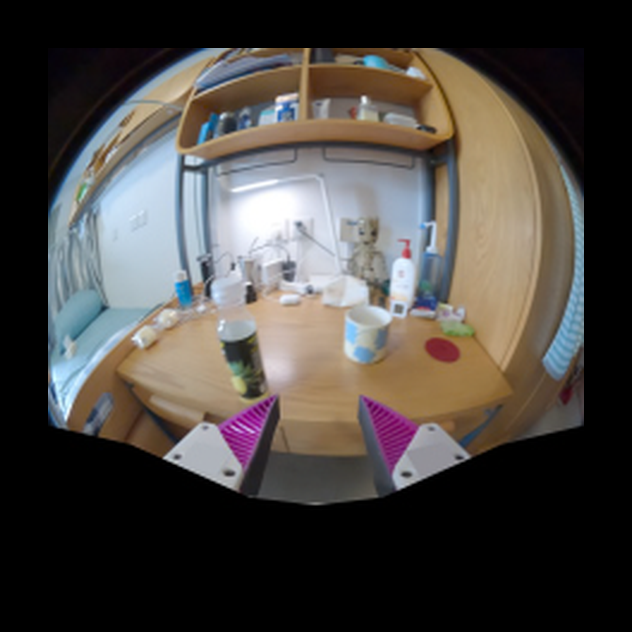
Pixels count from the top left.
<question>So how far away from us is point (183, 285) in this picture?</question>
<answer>roughly 55.2 centimeters</answer>
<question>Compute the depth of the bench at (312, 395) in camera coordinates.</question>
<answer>roughly 30.3 centimeters</answer>
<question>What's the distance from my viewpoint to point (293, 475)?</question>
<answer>roughly 74.4 centimeters</answer>
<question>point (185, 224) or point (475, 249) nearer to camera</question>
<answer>point (475, 249)</answer>
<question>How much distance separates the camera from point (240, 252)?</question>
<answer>roughly 77.7 centimeters</answer>
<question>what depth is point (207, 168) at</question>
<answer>roughly 58.9 centimeters</answer>
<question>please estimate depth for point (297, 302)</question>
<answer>roughly 61.4 centimeters</answer>
